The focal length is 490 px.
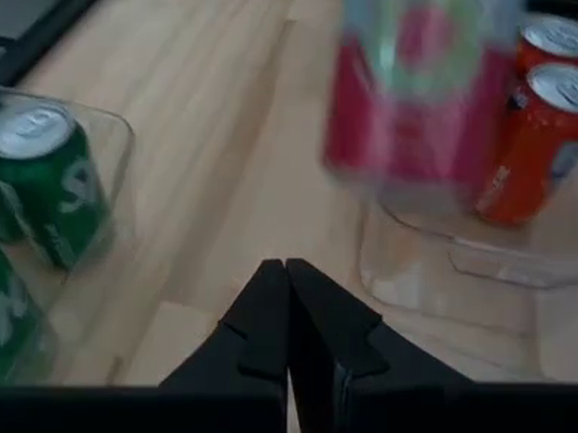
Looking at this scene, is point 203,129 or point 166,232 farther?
point 203,129

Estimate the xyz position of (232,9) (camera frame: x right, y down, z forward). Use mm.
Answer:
(-75, -271, 619)

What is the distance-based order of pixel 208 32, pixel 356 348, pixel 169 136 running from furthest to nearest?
pixel 208 32 > pixel 169 136 > pixel 356 348

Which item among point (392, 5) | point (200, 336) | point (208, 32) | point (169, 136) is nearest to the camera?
point (392, 5)

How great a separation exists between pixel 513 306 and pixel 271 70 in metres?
0.339

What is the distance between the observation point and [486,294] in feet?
1.296

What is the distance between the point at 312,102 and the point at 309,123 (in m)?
0.034

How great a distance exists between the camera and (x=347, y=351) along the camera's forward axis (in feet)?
0.221

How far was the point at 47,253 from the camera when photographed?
0.338m

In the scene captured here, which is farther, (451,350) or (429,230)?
(429,230)

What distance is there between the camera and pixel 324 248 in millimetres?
406

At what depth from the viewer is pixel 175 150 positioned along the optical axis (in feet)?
1.497

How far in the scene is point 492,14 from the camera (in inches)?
6.96

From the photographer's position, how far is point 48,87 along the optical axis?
0.497 m

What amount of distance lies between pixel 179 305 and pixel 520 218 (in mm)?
286

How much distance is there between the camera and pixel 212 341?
0.068 metres

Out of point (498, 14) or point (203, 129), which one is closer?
point (498, 14)

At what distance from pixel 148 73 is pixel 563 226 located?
435 mm

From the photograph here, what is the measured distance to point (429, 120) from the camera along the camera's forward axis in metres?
0.185

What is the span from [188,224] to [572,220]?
33.4 cm

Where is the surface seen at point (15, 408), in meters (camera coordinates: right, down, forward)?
(-0.020, 0.014, 0.033)

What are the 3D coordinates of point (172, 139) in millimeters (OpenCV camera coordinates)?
(-115, -76, 465)

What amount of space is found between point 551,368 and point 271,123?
31.3cm
